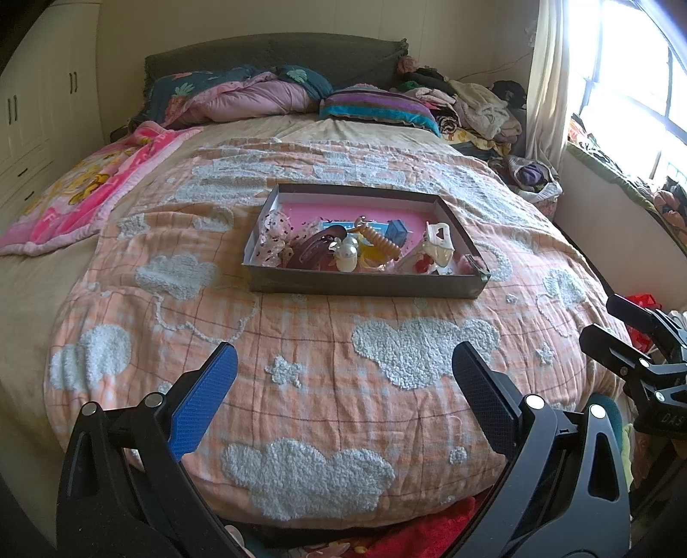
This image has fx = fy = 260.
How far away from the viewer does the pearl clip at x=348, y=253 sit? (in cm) 31.4 cm
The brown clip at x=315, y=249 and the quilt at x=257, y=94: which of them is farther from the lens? the quilt
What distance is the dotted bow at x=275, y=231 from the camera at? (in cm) 33.5 cm
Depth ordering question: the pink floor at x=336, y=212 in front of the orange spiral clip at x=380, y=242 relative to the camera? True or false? false
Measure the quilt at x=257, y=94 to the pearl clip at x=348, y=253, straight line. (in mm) 1238 mm
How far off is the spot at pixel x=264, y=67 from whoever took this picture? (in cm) 112.3 cm
